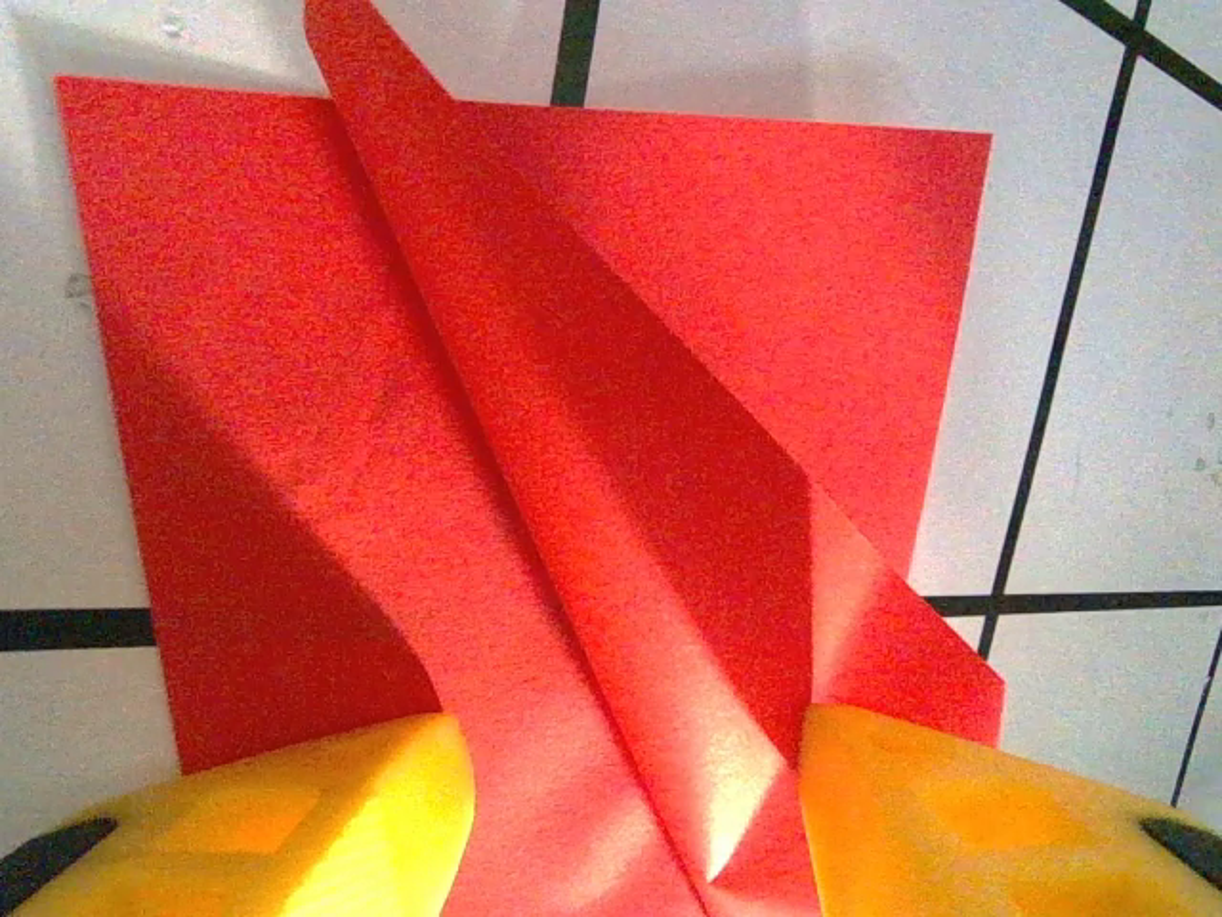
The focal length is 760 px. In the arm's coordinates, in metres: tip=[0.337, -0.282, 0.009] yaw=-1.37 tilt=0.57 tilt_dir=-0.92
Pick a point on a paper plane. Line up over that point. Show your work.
Paper plane: pixel (575, 365)
Where the gripper would land: (618, 738)
Gap right in the picture ≈ -0.009 m
Gap up in the picture ≈ 0.048 m
Picture right, in the arm's axes = (cos(yaw), sin(yaw)) = (cos(-1.37), sin(-1.37)) = (0.199, -0.980)
Picture up, in the arm's axes = (-sin(yaw), cos(yaw)) = (0.980, 0.199)
Move = gap right × picture right + gap up × picture up = -0.009 × (0.199, -0.980) + 0.048 × (0.980, 0.199) = (0.045, 0.018) m
Target = tip + move = (0.337, -0.282) + (0.045, 0.018) = (0.382, -0.264) m
Length of the move = √(0.045² + 0.018²) = 0.048 m
Lined up before moving (within 0.02 m)? 0.048 ≥ 0.02, so no
